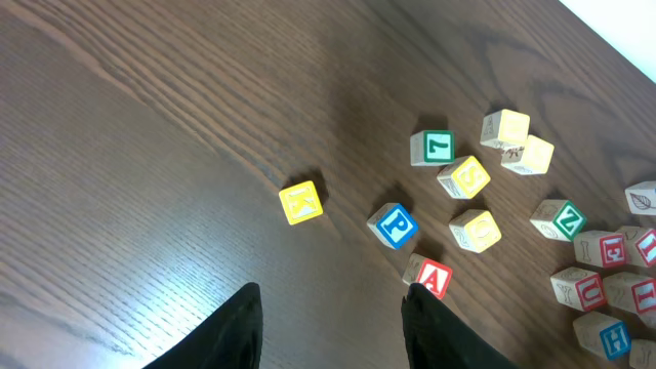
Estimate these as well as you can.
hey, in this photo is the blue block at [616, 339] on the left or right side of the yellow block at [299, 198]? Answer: right
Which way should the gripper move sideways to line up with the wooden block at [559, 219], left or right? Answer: right
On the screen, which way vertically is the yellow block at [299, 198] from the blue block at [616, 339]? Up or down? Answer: up
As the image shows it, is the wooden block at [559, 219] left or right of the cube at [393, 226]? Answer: right
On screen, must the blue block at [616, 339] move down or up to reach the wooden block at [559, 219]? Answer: up
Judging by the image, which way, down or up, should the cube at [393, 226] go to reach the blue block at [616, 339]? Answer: down
